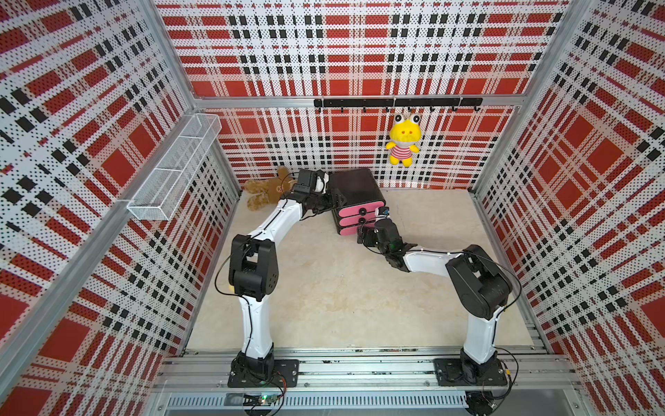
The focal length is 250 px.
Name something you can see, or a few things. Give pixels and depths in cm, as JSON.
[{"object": "yellow frog plush toy", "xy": [404, 132], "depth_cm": 93.7}, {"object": "aluminium mounting rail", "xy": [368, 370], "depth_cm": 76.4}, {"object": "brown teddy bear", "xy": [263, 192], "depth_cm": 114.8}, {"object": "white wire mesh basket", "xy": [180, 160], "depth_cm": 80.3}]
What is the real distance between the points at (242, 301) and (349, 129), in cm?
75.6
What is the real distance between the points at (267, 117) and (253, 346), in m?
0.791
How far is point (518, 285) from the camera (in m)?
0.981
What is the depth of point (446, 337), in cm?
81.4
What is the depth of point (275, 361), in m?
0.766
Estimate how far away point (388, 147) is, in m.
1.028
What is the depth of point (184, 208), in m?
0.891
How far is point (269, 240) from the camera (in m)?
0.563
